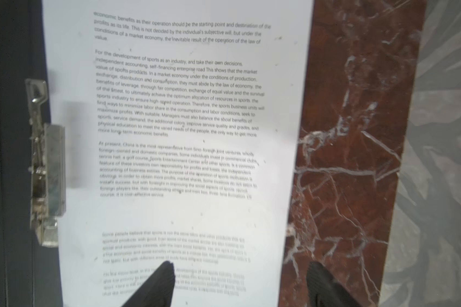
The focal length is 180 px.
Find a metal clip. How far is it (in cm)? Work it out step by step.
Pixel: (46, 169)
Edges: (43, 80), (49, 246)
Size in pixels = sqrt((49 - 43)^2 + (246 - 80)^2) = 166 px
Actual size ≈ 13.6 cm
Distance = focal length * actual size / size in pixels = 180 * 13.6 / 166 = 14.7 cm
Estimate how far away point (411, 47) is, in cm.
23.8
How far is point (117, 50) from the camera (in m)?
0.160
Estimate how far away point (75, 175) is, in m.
0.164
